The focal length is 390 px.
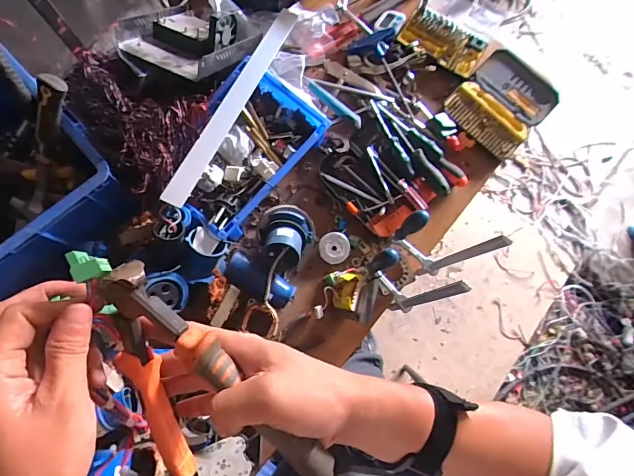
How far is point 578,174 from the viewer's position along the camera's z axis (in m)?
1.695

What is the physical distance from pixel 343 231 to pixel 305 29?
466 mm

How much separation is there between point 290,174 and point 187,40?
324mm

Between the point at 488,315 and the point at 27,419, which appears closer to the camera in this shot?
the point at 27,419

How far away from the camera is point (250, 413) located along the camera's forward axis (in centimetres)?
21.4

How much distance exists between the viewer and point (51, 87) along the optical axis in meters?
0.571

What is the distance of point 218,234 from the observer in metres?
0.702

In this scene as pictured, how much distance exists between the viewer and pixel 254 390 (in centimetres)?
21.6

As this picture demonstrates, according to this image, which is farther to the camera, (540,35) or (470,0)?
(540,35)

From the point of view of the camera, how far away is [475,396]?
1455mm

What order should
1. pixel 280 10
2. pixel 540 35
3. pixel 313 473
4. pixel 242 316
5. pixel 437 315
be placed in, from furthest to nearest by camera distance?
pixel 540 35 > pixel 437 315 > pixel 280 10 > pixel 242 316 > pixel 313 473

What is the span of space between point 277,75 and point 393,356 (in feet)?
3.507

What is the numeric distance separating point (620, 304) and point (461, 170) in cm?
135.1

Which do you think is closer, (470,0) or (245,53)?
(245,53)

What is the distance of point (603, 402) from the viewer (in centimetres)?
151.5

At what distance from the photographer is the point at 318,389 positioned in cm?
23.1

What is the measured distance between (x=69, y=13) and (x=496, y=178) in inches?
65.85

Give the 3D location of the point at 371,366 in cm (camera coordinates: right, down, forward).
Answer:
(18.1, 42.5, 127.2)

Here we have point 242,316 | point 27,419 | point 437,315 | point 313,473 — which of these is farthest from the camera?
point 437,315

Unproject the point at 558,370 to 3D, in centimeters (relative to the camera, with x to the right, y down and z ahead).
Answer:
(95.7, 52.3, 152.4)

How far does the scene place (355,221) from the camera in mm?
804

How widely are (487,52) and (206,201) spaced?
73.3cm

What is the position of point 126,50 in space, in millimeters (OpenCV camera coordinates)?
(-347, -342, 703)
